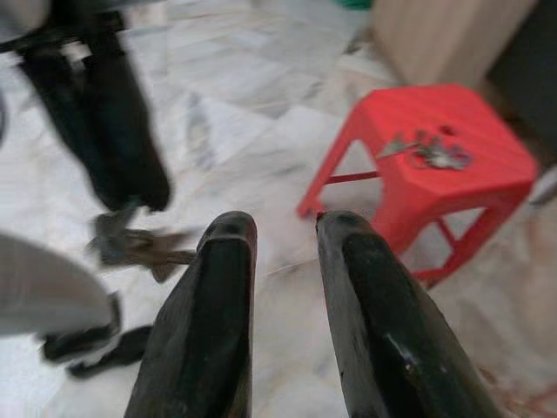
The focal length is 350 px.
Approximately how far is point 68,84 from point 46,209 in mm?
989

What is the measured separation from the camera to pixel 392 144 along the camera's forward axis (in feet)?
1.993

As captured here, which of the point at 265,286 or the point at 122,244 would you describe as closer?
the point at 122,244

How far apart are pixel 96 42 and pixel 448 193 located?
0.555 m

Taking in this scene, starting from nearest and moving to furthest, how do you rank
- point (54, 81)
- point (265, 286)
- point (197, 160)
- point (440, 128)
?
point (54, 81) → point (440, 128) → point (265, 286) → point (197, 160)

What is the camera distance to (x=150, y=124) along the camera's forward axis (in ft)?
0.521

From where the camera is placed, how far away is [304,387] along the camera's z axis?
780mm

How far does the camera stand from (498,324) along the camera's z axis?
0.394m

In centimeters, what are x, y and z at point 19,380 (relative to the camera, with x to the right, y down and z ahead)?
(-52.1, 35.6, 71.0)

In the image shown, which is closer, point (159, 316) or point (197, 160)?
point (159, 316)

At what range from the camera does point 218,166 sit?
1099 millimetres

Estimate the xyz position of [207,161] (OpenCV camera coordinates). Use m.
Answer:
(-0.221, -0.136, 1.107)

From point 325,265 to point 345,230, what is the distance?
13 millimetres

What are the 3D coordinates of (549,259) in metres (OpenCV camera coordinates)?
(0.256, 0.052, 0.328)

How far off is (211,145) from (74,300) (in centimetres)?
81.3

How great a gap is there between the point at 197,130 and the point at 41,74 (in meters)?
1.076

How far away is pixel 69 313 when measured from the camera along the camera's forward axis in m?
0.389

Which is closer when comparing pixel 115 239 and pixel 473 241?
pixel 115 239

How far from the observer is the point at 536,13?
950 mm

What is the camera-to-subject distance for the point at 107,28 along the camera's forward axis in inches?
5.46

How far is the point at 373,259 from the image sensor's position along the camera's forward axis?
6.8 centimetres

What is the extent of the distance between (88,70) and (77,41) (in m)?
0.011

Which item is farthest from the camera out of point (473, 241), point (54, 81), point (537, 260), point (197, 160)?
point (197, 160)
